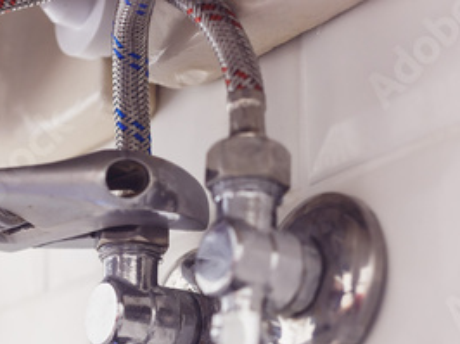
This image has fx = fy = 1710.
The length of the hex nut at <249, 161> is about 0.025 m.
